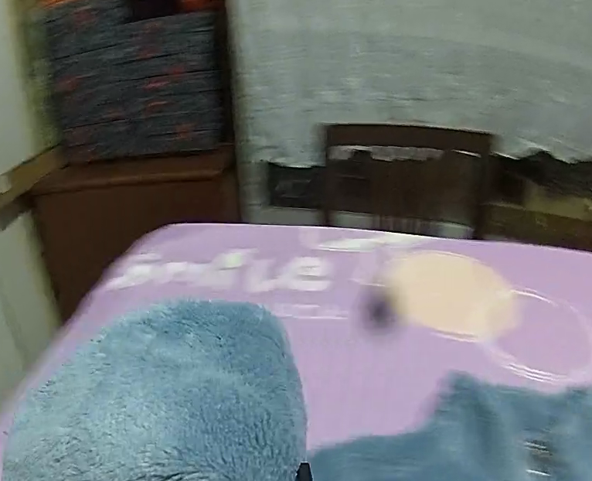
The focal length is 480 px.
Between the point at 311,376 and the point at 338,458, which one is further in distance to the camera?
the point at 311,376

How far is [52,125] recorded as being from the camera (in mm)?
1311

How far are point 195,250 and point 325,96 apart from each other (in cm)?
59.5

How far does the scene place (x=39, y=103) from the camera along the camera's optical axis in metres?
1.25

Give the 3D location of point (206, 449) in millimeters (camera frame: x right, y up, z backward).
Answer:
(-18, -43, -90)

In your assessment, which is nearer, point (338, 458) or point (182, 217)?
point (338, 458)

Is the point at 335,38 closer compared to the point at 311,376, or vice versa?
the point at 311,376

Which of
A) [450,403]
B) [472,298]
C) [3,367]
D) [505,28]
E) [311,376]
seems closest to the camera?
[450,403]

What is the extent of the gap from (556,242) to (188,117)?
1043 millimetres

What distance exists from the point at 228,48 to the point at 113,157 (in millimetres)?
461

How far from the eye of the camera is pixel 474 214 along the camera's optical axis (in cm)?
94.2

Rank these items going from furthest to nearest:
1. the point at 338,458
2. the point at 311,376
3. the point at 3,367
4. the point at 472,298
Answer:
the point at 3,367 > the point at 472,298 > the point at 311,376 > the point at 338,458

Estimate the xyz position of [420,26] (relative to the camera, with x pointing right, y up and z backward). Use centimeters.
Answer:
(27.0, 48.3, -95.1)

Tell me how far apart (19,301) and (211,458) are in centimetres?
141.1

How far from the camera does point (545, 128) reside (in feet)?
3.33

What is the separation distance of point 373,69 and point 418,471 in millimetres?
905

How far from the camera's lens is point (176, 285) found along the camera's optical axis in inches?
20.52

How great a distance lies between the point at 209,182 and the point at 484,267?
78.8 cm

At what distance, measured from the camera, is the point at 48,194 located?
1.24 metres

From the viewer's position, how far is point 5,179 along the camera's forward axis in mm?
1111

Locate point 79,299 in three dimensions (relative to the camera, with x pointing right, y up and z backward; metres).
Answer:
(-0.674, -0.162, -1.374)

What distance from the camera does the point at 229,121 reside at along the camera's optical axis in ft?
4.24

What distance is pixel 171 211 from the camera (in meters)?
1.22
